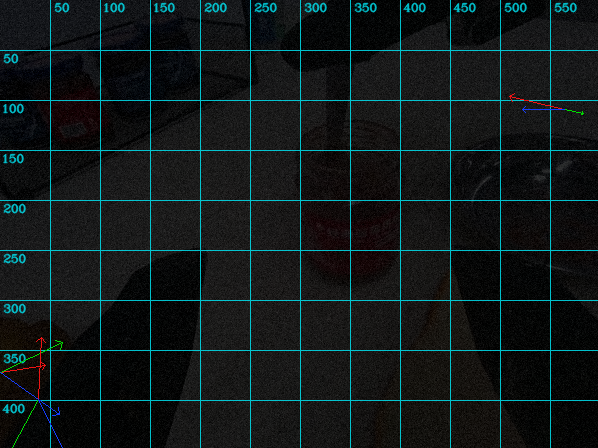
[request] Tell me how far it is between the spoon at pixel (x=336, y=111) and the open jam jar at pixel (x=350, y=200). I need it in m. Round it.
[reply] About 0.05 meters
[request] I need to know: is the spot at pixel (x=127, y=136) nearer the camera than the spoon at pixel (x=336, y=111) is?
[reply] No
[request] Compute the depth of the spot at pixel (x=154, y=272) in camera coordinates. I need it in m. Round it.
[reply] About 0.08 meters
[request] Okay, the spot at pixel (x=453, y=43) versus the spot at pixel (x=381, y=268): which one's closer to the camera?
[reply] The spot at pixel (x=453, y=43)
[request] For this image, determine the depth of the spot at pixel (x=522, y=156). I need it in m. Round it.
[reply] About 0.27 meters
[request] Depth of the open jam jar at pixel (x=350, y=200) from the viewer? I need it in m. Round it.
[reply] About 0.17 meters
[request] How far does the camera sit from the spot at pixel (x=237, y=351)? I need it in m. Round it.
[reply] About 0.19 meters
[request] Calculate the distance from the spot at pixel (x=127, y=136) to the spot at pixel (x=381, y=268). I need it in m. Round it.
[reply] About 0.31 meters
